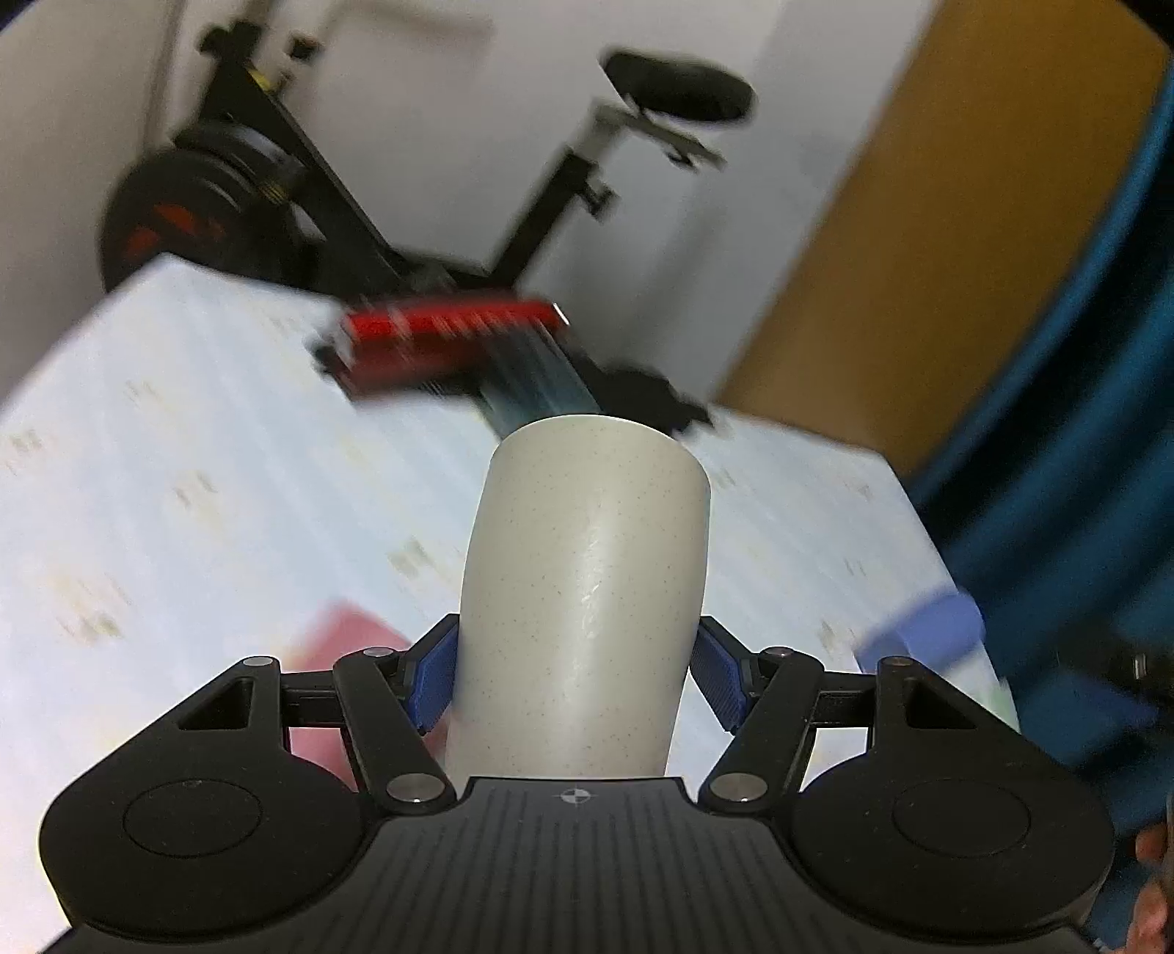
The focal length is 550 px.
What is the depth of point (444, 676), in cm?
12.3
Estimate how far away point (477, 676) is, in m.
0.121
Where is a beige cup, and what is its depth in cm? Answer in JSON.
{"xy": [585, 568], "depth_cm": 12.2}
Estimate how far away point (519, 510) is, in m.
0.132
